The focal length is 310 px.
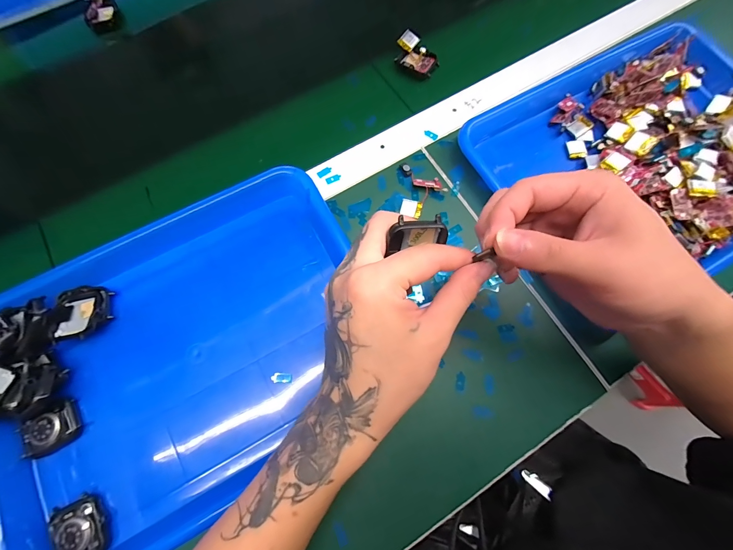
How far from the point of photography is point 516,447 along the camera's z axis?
26.9cm

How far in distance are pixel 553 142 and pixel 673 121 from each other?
4.65 inches

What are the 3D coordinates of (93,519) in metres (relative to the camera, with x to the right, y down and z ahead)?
(-0.211, 0.189, 0.243)

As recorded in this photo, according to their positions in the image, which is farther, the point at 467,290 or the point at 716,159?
the point at 716,159

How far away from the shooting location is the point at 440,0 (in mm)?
1093

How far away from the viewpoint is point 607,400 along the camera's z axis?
0.584 metres

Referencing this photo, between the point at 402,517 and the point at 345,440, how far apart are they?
16.3 cm

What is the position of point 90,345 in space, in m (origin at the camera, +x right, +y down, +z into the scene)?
(-0.244, 0.062, 0.278)

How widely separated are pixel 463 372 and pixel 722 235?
269mm

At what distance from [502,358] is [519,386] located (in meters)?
0.028

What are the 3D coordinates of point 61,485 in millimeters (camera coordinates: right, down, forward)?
(-251, 173, 259)

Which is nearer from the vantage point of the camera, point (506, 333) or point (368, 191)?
point (506, 333)

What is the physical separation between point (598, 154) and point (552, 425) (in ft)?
0.911

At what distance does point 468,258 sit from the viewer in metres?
0.187

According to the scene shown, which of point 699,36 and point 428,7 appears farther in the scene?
point 428,7

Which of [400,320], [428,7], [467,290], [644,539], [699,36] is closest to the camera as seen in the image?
[400,320]

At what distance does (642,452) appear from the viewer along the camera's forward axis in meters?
0.550

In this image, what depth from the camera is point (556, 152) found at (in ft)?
1.138

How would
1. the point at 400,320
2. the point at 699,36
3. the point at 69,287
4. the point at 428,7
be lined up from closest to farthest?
the point at 400,320 < the point at 69,287 < the point at 699,36 < the point at 428,7

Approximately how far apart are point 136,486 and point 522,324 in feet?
1.220

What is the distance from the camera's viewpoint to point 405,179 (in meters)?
0.339

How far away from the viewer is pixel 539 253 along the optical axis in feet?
0.545

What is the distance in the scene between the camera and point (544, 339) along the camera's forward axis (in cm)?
29.9
